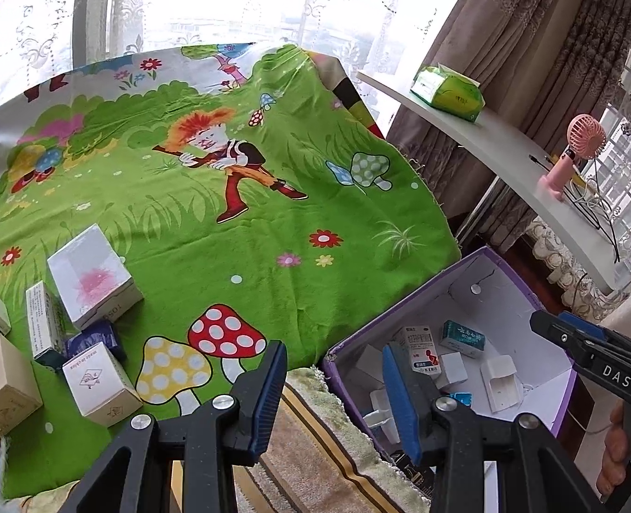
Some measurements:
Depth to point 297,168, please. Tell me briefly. About 37.0 cm.
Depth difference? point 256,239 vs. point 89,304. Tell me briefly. Roughly 12.2 cm farther from the camera.
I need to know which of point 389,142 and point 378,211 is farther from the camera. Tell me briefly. My answer is point 389,142.
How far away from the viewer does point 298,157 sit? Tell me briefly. Point 298,157 sits about 36.3 cm away.
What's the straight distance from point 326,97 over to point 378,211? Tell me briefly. Just about 19.4 cm.
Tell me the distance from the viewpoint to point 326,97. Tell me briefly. Around 37.7 cm.
